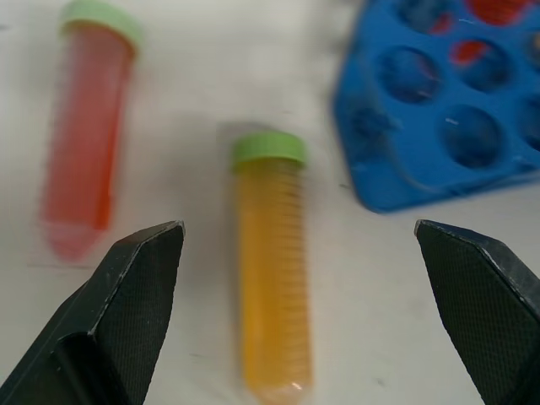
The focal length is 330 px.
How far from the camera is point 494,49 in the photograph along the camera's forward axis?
15.6cm

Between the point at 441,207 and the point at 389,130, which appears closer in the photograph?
the point at 389,130

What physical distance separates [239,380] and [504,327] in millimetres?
110

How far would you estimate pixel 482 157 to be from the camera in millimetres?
144

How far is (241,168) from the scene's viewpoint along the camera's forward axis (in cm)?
15.0

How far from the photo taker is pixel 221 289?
14.7cm

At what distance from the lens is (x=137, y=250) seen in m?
0.071

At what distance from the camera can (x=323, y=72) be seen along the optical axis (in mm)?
190

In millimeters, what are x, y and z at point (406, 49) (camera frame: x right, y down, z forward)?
(64, -72, 152)

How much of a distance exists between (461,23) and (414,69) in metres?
0.034

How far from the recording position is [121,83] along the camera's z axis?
0.148 m

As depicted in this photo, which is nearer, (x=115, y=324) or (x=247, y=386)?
(x=115, y=324)

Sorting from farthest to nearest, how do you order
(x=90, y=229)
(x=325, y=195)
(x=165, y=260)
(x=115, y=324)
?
(x=325, y=195) > (x=90, y=229) > (x=165, y=260) > (x=115, y=324)

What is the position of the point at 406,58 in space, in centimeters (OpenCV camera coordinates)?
(6.4, -6.8, 15.3)

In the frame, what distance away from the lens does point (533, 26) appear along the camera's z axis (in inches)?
6.27

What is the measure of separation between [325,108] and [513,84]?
0.088 m

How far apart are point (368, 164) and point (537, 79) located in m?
0.085
